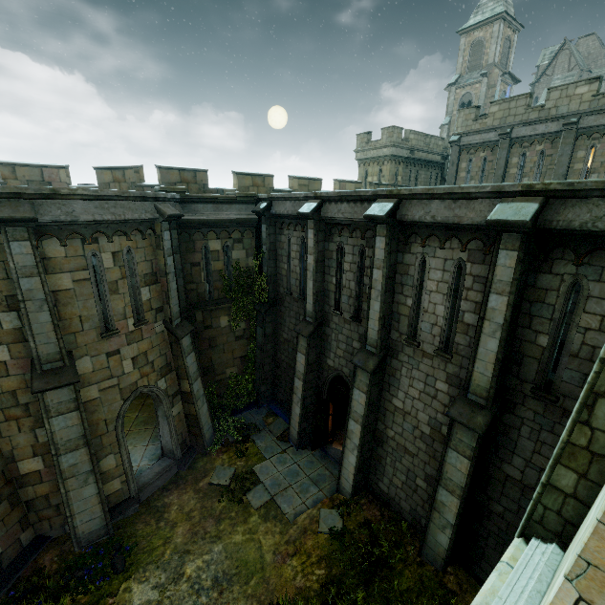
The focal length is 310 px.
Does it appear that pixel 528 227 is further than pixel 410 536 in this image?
No

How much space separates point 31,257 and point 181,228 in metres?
5.27

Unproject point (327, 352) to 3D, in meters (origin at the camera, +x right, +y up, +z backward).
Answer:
(0.99, -1.97, -12.09)

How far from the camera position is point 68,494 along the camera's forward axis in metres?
8.92

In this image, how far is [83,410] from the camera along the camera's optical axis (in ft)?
29.1

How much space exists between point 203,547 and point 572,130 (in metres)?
25.4

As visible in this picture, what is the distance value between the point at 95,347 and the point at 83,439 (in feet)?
8.74

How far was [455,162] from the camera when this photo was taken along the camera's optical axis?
71.0 ft

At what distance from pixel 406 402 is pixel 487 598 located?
557 centimetres

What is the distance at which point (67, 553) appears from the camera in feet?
30.0

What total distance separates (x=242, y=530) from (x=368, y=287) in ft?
29.1

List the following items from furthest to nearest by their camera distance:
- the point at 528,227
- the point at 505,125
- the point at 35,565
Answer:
the point at 505,125, the point at 35,565, the point at 528,227

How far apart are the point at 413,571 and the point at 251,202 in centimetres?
1387

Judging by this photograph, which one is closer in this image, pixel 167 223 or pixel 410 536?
pixel 410 536

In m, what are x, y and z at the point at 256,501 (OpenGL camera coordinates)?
(-1.63, -7.08, -10.86)

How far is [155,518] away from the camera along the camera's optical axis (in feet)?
34.3

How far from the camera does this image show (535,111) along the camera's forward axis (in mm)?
17642

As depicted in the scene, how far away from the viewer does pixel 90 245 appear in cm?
870

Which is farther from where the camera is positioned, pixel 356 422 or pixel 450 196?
pixel 356 422

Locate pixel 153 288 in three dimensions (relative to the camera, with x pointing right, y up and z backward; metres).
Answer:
(-5.23, 0.50, -10.76)

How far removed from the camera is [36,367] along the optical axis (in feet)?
27.1

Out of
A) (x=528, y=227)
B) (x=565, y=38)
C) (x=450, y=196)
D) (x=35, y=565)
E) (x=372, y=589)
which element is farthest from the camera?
(x=565, y=38)

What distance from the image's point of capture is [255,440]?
13.6 meters
